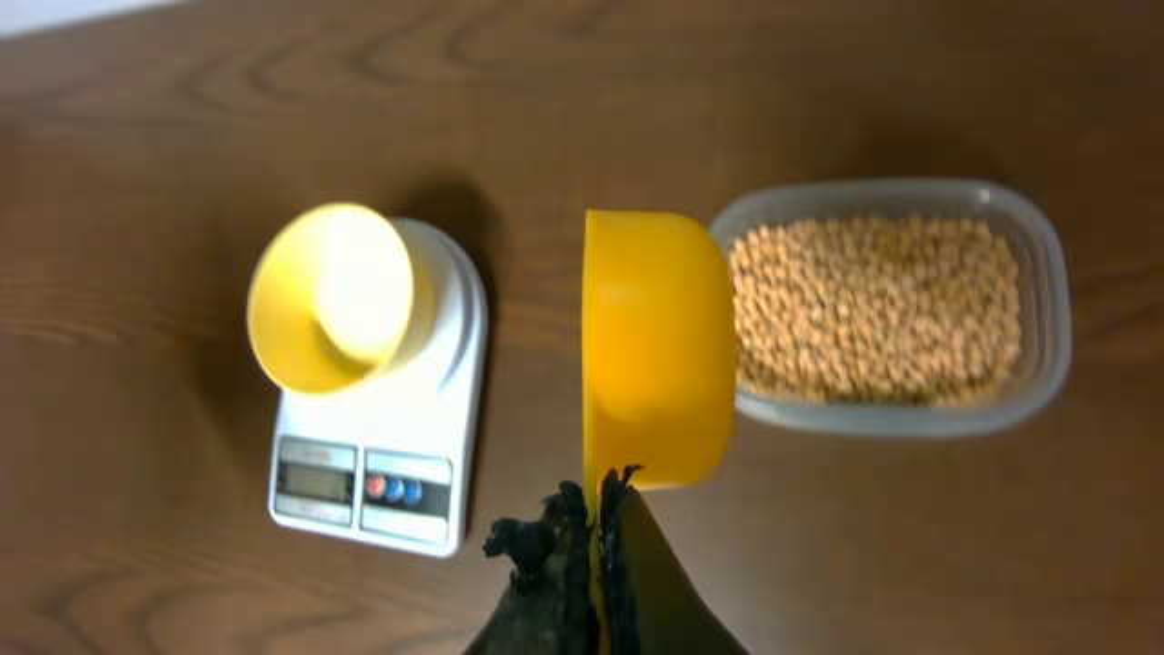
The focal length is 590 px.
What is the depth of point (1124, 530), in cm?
29.1
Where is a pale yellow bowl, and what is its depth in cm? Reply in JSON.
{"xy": [341, 292], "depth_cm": 39.7}
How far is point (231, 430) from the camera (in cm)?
46.3
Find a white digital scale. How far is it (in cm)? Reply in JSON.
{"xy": [373, 443], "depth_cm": 39.9}
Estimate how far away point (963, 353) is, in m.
0.283
